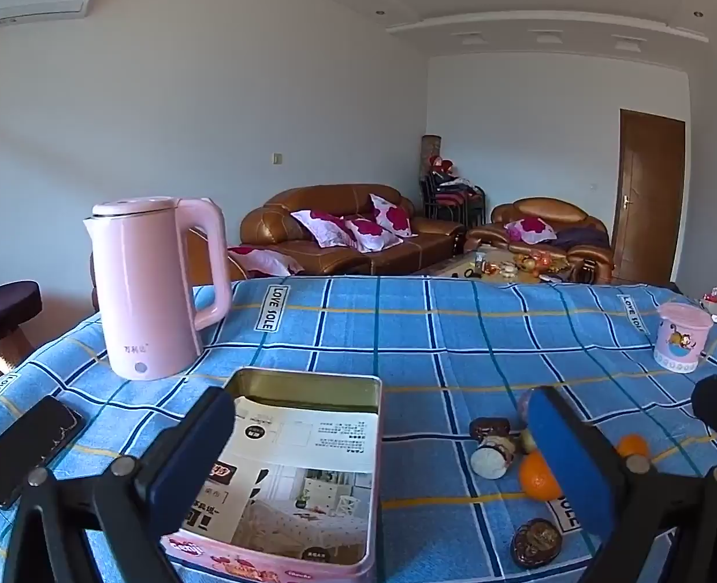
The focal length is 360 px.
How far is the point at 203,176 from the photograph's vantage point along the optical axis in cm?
227.2

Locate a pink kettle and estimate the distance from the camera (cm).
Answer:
(150, 287), 36.7 cm

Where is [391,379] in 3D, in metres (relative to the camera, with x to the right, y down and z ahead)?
(0.038, 0.103, 0.402)

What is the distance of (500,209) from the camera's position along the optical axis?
3.766 meters

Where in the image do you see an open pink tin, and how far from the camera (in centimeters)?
(303,391), 35.0 centimeters

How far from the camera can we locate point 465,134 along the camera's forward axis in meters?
4.119

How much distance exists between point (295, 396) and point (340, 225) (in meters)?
2.270

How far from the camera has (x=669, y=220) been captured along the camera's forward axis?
2.861m

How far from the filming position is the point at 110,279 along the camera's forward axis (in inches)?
13.54

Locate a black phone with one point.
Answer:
[26, 449]

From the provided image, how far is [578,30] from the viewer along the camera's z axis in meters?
2.395

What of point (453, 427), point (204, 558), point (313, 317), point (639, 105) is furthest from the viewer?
point (639, 105)

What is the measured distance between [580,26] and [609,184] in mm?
1869

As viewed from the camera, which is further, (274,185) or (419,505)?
(274,185)

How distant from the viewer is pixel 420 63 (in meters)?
3.991

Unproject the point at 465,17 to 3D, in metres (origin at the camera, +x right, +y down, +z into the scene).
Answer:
(1.108, -2.959, 2.835)

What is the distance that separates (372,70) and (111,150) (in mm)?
2871

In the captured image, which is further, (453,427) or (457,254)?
(457,254)

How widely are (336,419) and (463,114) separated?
15.353 feet

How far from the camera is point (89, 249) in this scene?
5.630 feet
